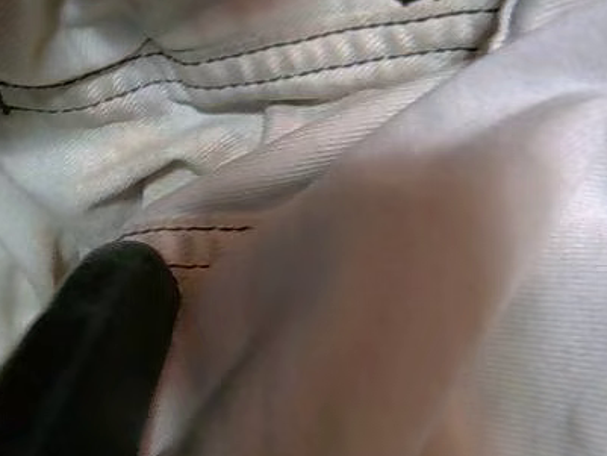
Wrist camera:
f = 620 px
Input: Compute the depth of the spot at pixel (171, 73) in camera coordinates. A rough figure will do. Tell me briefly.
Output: It's about 4 inches away.
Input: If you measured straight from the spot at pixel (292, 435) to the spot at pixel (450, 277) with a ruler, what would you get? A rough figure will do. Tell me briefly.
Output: Close to 1 inch.
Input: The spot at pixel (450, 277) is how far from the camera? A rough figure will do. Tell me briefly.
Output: The spot at pixel (450, 277) sits about 3 inches away.
